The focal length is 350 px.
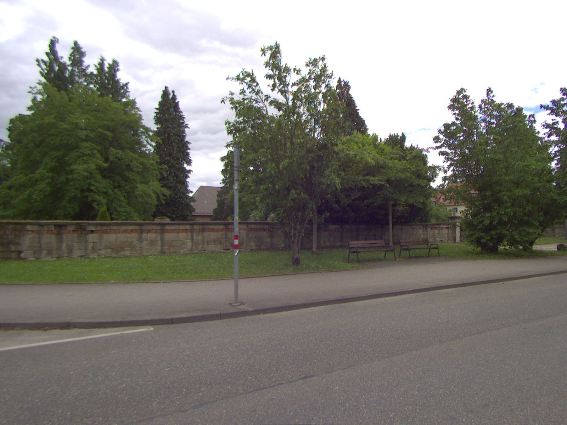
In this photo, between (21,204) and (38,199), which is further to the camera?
(38,199)

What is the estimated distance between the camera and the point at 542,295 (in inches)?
272

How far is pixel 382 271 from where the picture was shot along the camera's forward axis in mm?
10355

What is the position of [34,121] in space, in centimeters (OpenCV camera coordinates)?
(-2005, -704, 2941)

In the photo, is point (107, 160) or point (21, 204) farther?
point (107, 160)

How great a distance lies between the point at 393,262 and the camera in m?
12.2

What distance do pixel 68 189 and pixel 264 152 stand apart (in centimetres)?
2430

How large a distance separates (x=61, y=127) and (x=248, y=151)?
86.1 feet

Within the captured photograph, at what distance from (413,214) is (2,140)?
160ft

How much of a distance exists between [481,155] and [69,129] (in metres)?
30.4

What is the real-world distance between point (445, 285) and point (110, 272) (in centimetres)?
904

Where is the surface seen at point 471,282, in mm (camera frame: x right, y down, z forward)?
(5069, 1824, 9134)

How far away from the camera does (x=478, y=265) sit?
11654 mm

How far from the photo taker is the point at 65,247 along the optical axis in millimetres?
12793

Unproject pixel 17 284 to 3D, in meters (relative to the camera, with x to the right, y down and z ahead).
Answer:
(-5.97, 1.55, 8.18)

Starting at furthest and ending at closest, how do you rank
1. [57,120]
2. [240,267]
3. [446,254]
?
[57,120], [446,254], [240,267]

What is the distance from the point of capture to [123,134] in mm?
37160

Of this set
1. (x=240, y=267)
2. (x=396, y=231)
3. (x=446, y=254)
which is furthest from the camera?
(x=396, y=231)

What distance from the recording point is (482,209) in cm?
1536

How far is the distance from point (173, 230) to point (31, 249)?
15.3 feet

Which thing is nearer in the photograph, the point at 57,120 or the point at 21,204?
the point at 21,204

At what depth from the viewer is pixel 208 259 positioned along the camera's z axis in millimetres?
12393

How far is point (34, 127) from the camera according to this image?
32.6m
